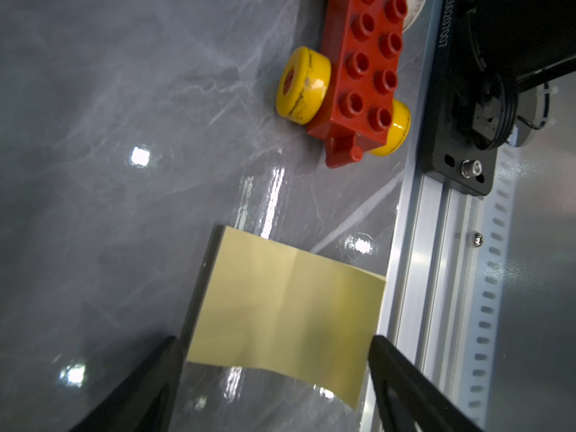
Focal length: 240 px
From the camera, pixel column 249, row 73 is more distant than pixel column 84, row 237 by 2.6 cm.
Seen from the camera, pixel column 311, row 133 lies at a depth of 11.3 cm.
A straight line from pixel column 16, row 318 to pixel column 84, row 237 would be 3.1 cm long.
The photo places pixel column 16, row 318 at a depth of 7.7 cm.
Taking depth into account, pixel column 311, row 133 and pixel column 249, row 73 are 3.9 cm apart.
